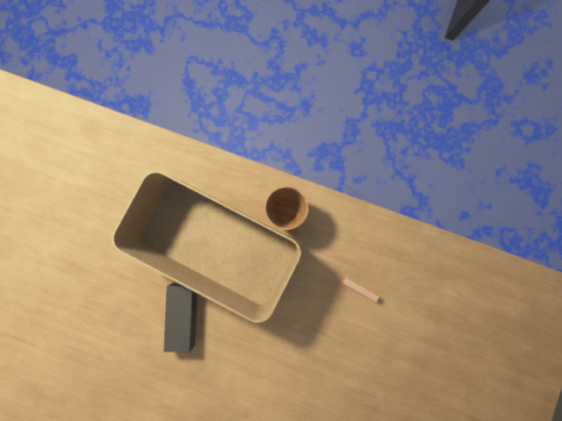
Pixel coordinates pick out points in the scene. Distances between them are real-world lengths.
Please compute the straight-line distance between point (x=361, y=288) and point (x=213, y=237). 27.7 cm.
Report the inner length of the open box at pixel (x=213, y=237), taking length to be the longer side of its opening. 26.1 cm.
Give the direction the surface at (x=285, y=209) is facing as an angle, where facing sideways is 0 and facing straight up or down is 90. 90°.
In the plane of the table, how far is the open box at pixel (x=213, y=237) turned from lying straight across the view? 27°.
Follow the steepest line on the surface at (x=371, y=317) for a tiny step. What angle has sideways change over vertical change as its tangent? 90°.
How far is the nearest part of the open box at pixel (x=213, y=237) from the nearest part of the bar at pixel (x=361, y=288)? 9.4 cm.
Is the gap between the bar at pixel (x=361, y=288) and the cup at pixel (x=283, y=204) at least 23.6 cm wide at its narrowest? No.
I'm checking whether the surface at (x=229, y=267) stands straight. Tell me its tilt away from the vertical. 90°.
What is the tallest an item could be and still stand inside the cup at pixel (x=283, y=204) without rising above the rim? 7.0 cm.
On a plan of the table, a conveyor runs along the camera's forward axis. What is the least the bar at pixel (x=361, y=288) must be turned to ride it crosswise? 30°.
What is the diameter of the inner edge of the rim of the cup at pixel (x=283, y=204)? 6.5 cm.
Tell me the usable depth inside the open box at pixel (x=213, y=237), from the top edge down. 10.0 cm.
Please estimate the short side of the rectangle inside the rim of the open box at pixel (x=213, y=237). 12.9 cm.
